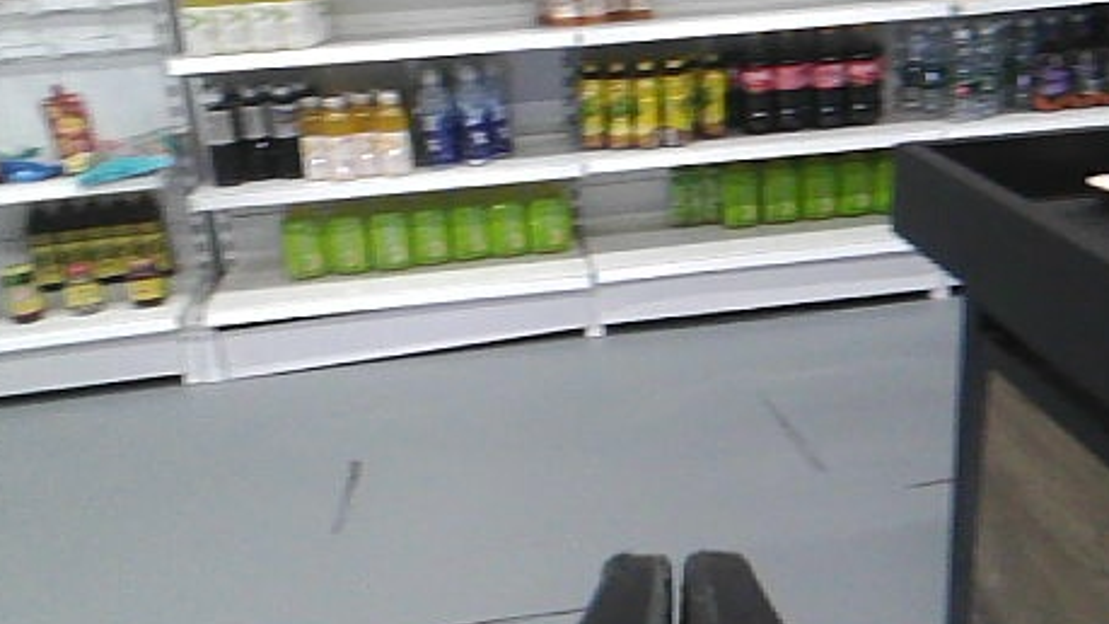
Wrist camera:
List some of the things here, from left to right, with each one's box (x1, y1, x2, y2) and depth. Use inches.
1. small jar: [0, 264, 46, 324], 107.9 in
2. small jar: [63, 261, 106, 314], 109.8 in
3. small jar: [126, 259, 169, 307], 110.3 in
4. white shelf: [188, 138, 582, 213], 111.6 in
5. white shelf: [201, 252, 590, 329], 113.6 in
6. green jar: [283, 215, 329, 281], 114.8 in
7. blue bottle: [416, 65, 461, 167], 110.9 in
8. white shelf: [587, 215, 954, 324], 114.3 in

